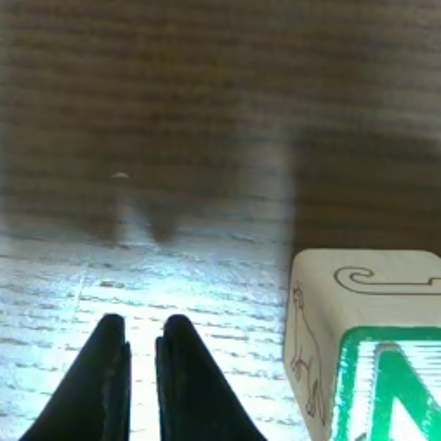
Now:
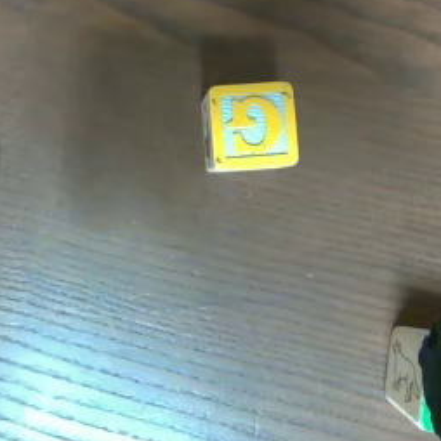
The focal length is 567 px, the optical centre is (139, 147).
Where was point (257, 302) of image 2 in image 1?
[24, 237]
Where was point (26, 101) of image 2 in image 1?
out of view
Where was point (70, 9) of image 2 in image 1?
out of view
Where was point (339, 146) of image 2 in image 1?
out of view
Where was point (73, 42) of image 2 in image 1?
out of view
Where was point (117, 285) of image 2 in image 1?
out of view
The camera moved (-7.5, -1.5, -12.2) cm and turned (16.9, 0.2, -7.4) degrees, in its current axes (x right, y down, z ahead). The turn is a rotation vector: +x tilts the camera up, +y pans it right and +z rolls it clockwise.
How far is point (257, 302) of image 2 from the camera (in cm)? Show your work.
Same point in image 1: (24, 237)
Lens distortion: small
Corrected for the turn = (24, 237) rotated by (-16.9, -0.2, 7.4) degrees = (-12, 404)
Shift in x = -12 − 257 = -269 px
Pixels from centre = -12 − 139 = -151 px
Depth = (focal length × move right − pixels from centre × move ahead) ÷ shift = (567 × (-7.5) − (-151) × (-12.2)) ÷ (-269) = (-4252.5 − 1842.2) ÷ (-269) = -6094.7 ÷ (-269) = 22.7 cm
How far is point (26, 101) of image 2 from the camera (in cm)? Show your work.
Same point in image 1: out of view, so can't triangulate
Depth by eye ≈ 23.4 cm
